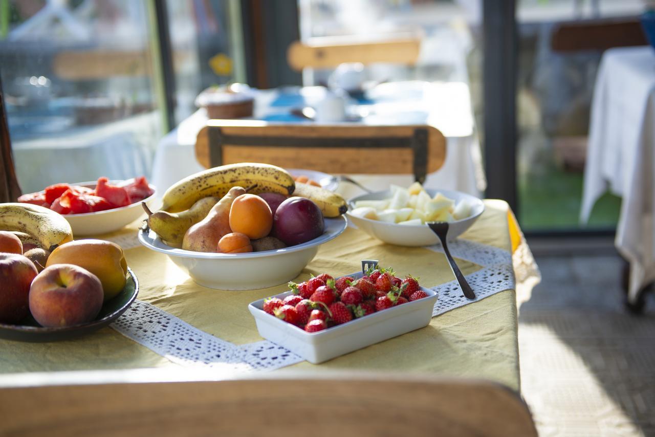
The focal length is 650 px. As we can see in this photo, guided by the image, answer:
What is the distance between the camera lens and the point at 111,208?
1.10 m

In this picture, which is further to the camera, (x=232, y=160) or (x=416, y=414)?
(x=232, y=160)

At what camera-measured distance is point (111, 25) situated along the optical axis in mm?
2109

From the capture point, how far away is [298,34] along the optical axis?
337cm

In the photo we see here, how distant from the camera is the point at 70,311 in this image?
679 mm

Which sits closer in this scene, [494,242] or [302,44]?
[494,242]

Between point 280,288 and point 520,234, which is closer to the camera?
point 280,288

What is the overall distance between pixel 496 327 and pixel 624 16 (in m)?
2.68

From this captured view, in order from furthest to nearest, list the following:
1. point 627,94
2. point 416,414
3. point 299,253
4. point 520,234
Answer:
point 627,94
point 520,234
point 299,253
point 416,414

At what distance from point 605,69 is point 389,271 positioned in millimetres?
2256

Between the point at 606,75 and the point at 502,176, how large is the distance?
683mm

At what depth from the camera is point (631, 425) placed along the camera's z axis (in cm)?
164

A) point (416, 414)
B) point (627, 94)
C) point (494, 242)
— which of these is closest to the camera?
point (416, 414)

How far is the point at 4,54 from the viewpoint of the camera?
5.10 ft

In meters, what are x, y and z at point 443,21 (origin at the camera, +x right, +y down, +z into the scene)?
(0.54, -0.92, 3.05)

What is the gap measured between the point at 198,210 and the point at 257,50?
262cm

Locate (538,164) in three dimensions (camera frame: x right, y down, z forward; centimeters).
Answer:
(102, -26, 316)

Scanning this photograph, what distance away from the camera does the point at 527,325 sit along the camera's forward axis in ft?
7.58

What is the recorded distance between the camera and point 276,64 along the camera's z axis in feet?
11.2

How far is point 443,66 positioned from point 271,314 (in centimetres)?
265

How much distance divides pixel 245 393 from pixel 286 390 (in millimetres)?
26

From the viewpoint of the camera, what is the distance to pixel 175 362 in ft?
2.23

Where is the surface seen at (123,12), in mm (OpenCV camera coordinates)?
(-683, -690, 2182)
